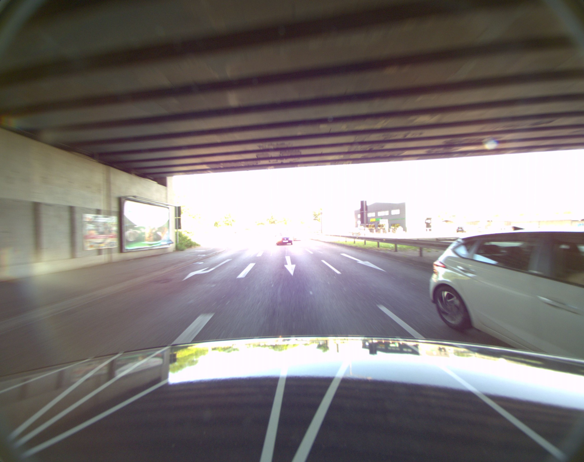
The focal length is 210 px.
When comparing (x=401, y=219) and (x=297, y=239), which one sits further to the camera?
(x=401, y=219)

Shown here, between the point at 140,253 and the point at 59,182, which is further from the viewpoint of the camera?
the point at 140,253

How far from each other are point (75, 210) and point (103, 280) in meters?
3.50

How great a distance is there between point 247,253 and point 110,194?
8.50 meters

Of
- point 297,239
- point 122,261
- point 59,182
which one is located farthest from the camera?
point 297,239

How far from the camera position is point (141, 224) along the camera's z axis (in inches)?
445

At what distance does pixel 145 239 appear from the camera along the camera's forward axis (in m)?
11.6

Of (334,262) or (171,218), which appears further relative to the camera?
(171,218)

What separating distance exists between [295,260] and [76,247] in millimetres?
9087

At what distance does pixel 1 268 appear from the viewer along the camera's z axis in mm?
5954

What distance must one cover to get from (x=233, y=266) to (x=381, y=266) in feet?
21.9

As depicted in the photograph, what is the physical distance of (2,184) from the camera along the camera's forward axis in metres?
5.99

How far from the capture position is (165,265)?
9.65 metres

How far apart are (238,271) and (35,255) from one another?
652 centimetres

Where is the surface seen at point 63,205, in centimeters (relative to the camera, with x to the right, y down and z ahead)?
(-851, -104, 759)

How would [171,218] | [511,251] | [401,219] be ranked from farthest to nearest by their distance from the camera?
[401,219] → [171,218] → [511,251]

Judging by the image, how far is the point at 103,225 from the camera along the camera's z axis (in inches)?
359

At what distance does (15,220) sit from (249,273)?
7251 millimetres

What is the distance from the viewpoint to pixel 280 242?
20.4 meters

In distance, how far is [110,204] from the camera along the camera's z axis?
9.57 m

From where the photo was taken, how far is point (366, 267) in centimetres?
836

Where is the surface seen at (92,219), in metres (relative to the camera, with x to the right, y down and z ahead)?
(-8.48, -0.57, 8.68)

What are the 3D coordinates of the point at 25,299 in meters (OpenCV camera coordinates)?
(-6.45, 1.58, 4.94)
